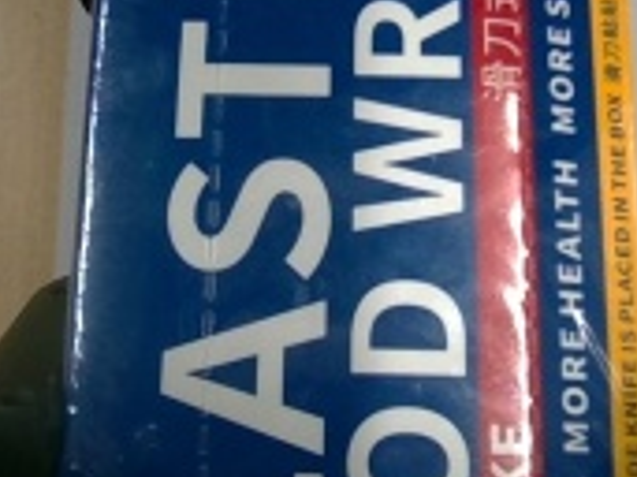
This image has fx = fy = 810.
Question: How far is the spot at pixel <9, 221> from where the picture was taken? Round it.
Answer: Roughly 17 cm.

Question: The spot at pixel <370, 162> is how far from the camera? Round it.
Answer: The camera is 8 cm from the spot at pixel <370, 162>.

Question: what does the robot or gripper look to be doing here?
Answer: handling or approaching a food wrap box

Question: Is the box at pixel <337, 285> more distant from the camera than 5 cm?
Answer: yes

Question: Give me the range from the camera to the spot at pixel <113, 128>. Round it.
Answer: Looks like 8 cm.

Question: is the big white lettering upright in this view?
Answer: no, it's turned sideways

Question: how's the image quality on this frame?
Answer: soft and low-res, some glare

